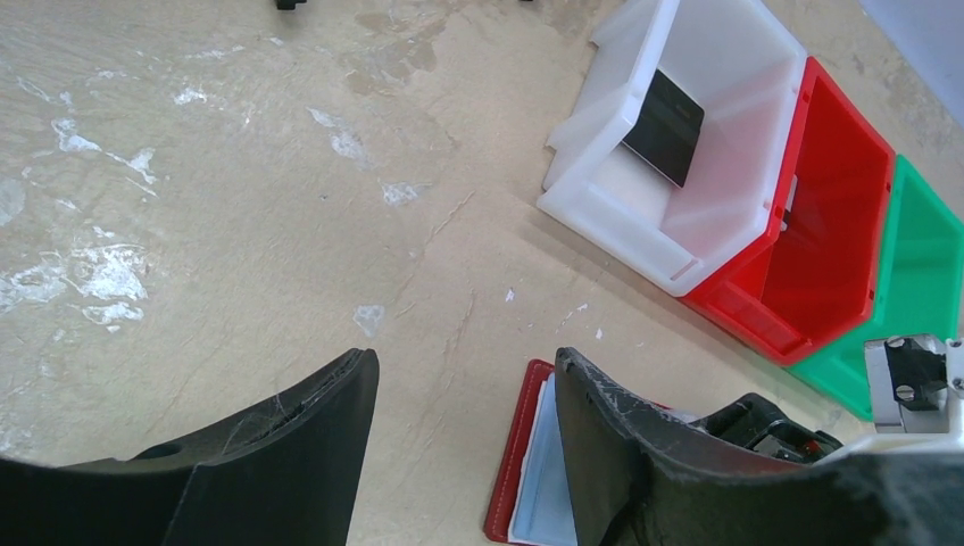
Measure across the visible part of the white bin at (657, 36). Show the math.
Physical span ≈ 13.1 cm
Edge pixels: (573, 113), (780, 163)
Span in the image = sqrt((780 - 573)^2 + (163 - 113)^2) = 213 px
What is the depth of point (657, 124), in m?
0.342
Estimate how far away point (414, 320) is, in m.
0.265
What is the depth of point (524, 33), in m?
0.315
